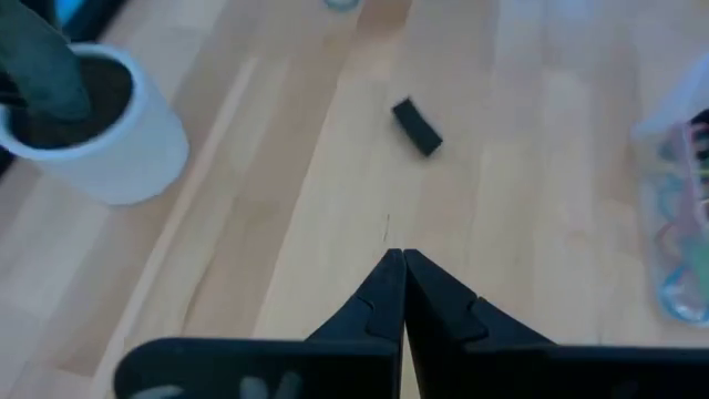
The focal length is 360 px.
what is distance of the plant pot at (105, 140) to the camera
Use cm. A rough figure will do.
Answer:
22 cm
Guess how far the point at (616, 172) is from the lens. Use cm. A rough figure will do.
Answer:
30 cm
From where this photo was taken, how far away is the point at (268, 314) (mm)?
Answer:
252 mm
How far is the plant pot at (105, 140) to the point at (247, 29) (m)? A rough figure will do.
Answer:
0.20 m
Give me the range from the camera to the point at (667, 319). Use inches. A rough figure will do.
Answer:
10 in
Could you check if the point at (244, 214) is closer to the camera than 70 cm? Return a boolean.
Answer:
True
